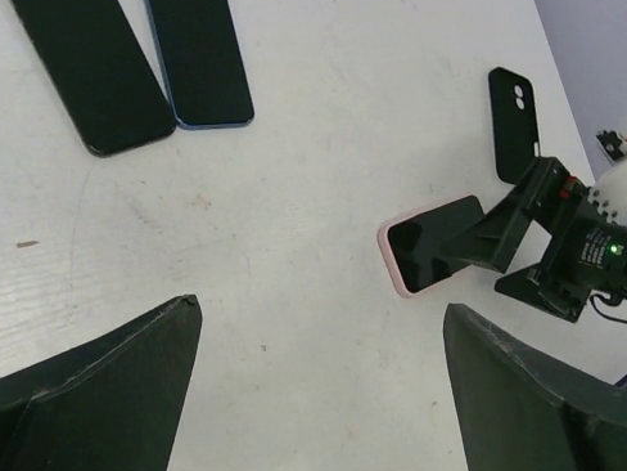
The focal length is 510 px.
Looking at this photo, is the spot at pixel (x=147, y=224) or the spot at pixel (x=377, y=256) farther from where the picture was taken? Of the spot at pixel (x=147, y=224) and the spot at pixel (x=377, y=256), the one with the larger depth is the spot at pixel (x=377, y=256).
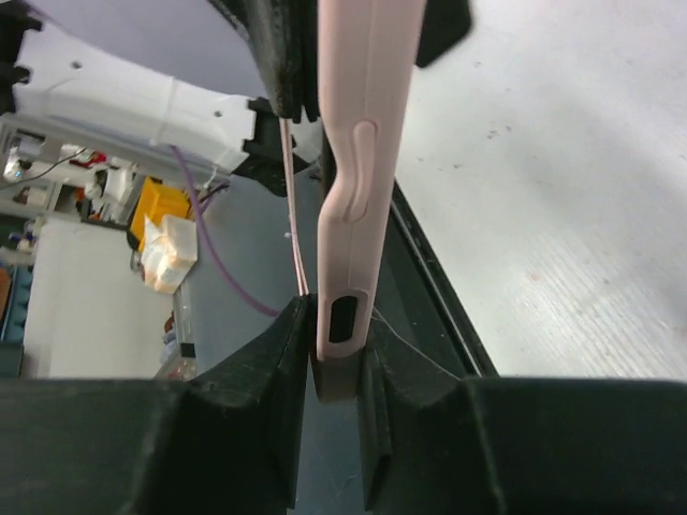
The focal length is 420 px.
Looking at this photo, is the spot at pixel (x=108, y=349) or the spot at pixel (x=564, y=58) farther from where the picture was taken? Of the spot at pixel (x=108, y=349) and the spot at pixel (x=564, y=58), the one with the larger depth is the spot at pixel (x=108, y=349).
